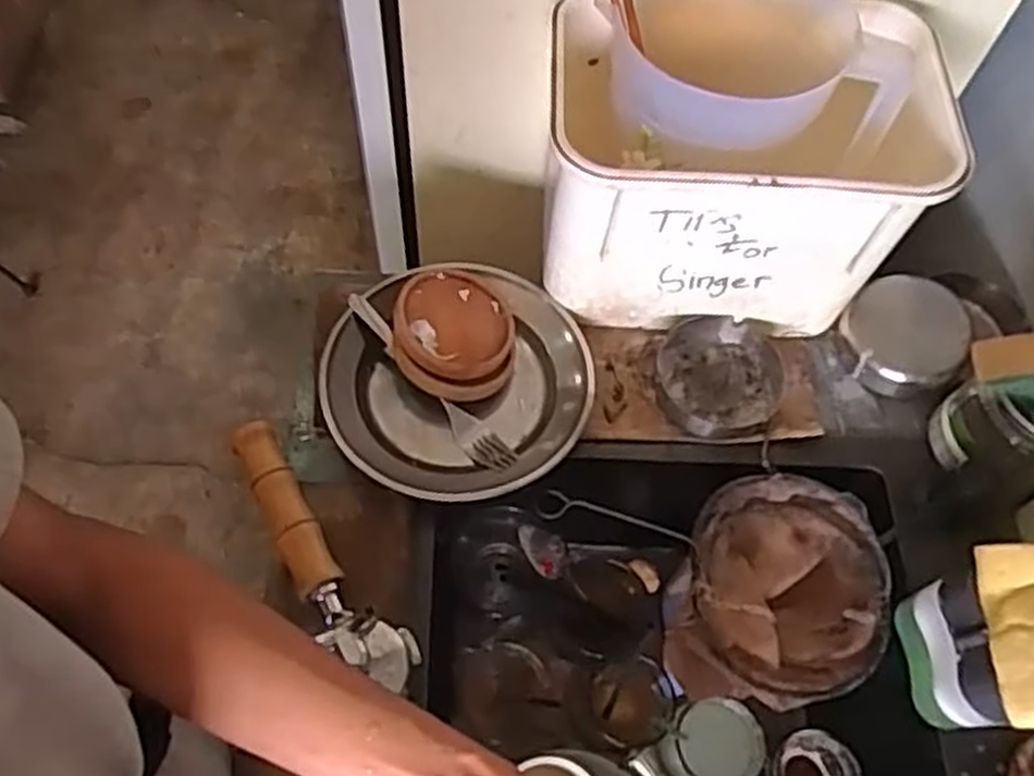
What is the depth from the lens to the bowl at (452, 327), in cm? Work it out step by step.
Edges: (452, 269), (452, 401)
True size across the line of sight: about 10.7 cm
Size in pixels = 401 - 269 = 132 px
Focal length: about 870 px
Distance = focal length * true size / size in pixels = 870 * 10.7 / 132 = 70.5 cm
